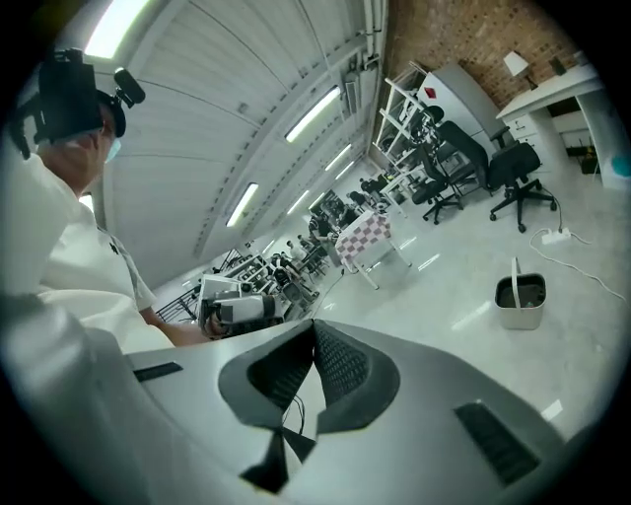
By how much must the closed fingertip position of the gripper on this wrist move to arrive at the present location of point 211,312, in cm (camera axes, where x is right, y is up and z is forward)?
(-17.4, -5.6, 10.9)

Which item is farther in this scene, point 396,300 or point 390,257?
point 390,257

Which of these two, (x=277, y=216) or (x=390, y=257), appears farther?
(x=277, y=216)

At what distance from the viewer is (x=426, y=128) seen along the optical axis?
1.575 metres

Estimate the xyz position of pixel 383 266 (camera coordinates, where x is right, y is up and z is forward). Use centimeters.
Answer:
(101.5, -27.0, 213.8)

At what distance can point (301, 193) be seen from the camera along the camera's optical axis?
483.2 centimetres

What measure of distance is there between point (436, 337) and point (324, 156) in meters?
4.993

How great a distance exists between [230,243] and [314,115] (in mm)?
3895

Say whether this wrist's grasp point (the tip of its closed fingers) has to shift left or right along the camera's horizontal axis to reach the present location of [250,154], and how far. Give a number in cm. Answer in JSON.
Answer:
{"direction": "left", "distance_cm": 102.9}

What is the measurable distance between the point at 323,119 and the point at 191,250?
437.9cm

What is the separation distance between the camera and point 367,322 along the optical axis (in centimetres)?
144.1

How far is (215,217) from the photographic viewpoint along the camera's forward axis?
2.636 metres

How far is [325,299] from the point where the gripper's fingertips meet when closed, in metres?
2.859

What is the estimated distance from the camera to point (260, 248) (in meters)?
4.963

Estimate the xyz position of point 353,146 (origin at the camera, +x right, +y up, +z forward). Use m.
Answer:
(1.265, 3.470, 4.383)

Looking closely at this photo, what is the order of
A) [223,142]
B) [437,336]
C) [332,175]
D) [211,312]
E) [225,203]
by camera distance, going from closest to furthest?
[211,312], [437,336], [223,142], [225,203], [332,175]

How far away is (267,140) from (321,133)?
6.681ft

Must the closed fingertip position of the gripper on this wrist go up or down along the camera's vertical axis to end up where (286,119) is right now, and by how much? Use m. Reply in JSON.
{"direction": "up", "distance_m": 2.026}

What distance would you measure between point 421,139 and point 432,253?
2.062 meters

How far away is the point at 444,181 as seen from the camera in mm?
1540

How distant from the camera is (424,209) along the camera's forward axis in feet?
8.114

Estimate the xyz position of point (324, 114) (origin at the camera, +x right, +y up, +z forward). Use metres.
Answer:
(0.199, 3.025, 2.685)

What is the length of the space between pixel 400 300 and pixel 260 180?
136.79 inches

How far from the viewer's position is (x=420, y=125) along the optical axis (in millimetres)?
1733

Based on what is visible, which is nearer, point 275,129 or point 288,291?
point 275,129

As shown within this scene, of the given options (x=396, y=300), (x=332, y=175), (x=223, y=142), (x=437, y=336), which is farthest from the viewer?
(x=332, y=175)

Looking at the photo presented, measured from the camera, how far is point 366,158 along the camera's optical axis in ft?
14.537
